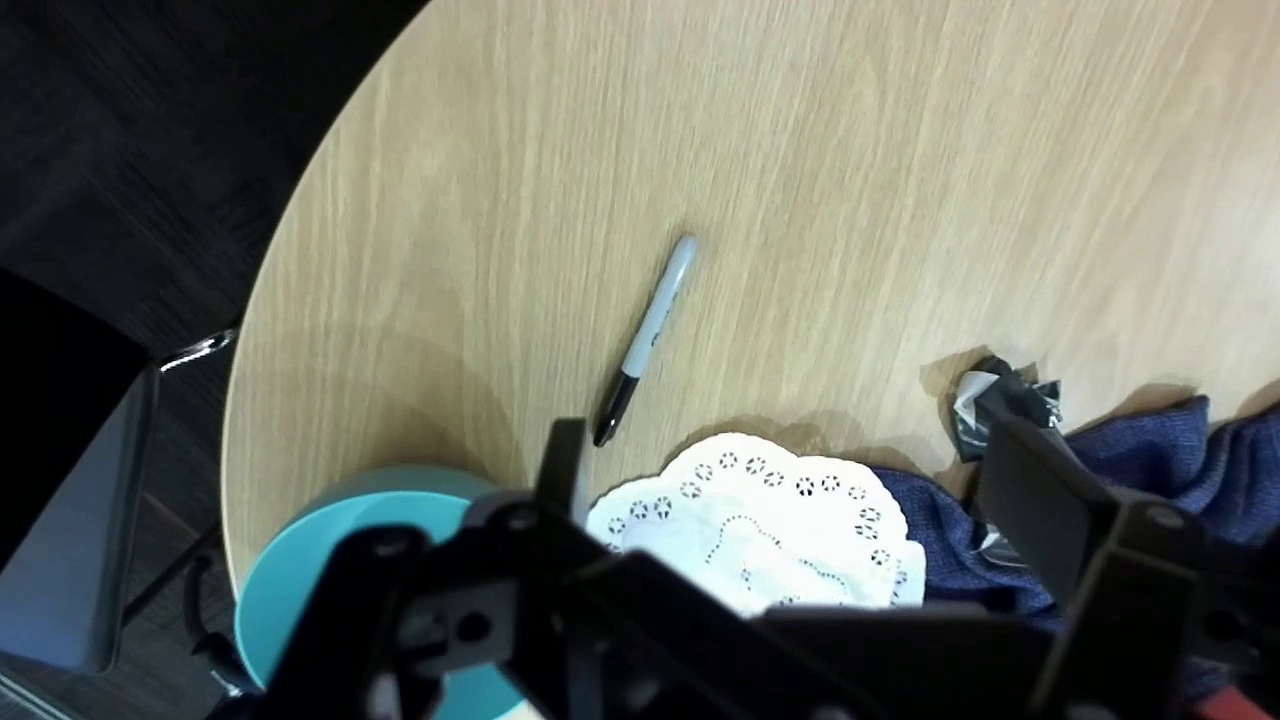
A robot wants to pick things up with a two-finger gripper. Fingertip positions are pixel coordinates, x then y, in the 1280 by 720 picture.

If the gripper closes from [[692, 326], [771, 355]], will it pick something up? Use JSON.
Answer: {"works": false, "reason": "misses"}

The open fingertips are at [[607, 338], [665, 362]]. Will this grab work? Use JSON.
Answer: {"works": true}

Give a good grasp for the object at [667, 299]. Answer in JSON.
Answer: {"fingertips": [[614, 329], [667, 349]]}

